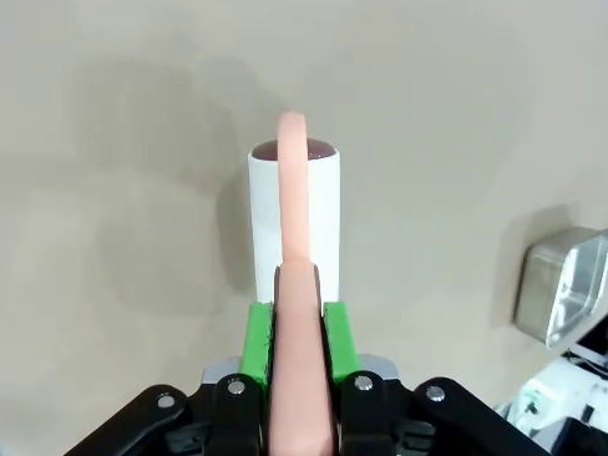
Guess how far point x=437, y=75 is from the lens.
12.9 inches
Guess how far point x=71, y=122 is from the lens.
7.7 inches
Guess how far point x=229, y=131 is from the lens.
9.7 inches
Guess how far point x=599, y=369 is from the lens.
70.1 inches
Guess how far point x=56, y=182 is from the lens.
7.8 inches
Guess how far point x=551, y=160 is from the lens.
18.5 inches
